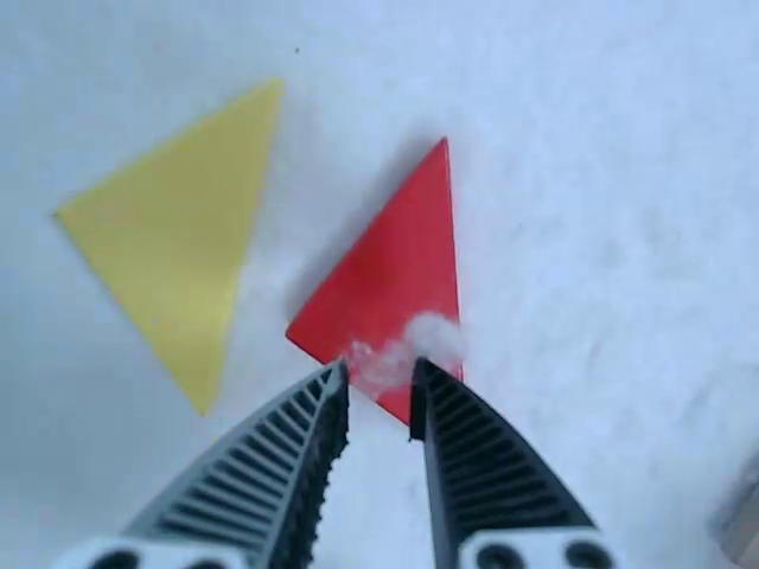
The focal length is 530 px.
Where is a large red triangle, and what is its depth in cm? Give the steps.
Pixel: (396, 275)
Opposite edges: (363, 235), (458, 312)
Size in the image = √((458 − 363)² + (312 − 235)²) = 122 px
Physical size ≈ 3.4 cm
Depth = focal length × physical size ÷ size in the image = 530 × 3.4 ÷ 122 = 14.8 cm
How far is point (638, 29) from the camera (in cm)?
12.8
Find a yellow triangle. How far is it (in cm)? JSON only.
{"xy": [161, 230], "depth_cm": 14.6}
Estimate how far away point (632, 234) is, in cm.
14.3
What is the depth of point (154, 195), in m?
0.143
